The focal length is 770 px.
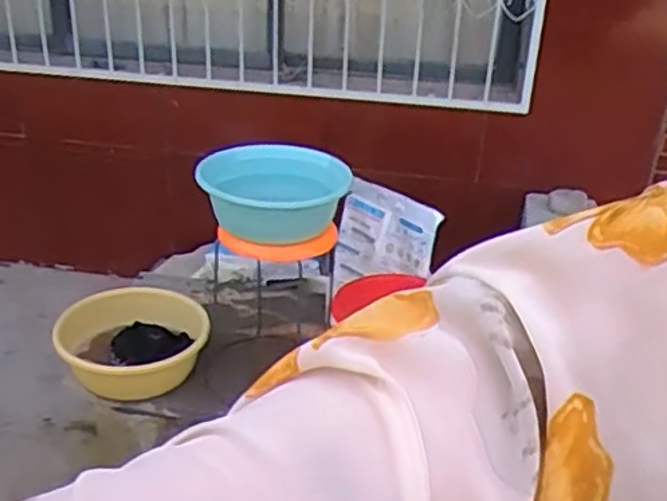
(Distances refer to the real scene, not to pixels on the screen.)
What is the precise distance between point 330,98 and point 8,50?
1.04 meters

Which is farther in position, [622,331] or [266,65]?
[266,65]

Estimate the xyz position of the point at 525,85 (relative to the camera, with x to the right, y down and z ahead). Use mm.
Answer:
(662, -569, 2692)

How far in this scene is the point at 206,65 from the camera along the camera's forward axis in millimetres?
2526

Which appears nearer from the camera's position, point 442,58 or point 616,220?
point 616,220

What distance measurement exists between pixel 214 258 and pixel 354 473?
2448 millimetres

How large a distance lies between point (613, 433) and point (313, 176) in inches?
64.84

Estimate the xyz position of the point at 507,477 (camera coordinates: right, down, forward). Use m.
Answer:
(0.053, 0.068, 0.231)

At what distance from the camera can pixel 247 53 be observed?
2.57m

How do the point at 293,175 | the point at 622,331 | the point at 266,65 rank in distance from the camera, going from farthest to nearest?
the point at 266,65, the point at 293,175, the point at 622,331

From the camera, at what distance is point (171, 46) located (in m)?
2.46

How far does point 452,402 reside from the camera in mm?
235

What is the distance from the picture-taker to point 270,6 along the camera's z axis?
98.30 inches

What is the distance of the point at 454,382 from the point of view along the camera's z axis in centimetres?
23.7

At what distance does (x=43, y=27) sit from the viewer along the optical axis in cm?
236.5

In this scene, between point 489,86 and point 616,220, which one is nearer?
point 616,220

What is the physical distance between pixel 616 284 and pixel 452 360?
56mm

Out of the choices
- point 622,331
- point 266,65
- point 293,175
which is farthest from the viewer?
point 266,65

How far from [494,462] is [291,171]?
1637 mm

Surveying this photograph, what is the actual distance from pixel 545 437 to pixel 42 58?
250.6 cm

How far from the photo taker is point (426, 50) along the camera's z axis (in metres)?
2.75

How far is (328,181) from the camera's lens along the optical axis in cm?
183.9

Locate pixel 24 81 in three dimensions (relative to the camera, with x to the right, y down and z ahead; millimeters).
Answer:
(-990, -542, 2474)
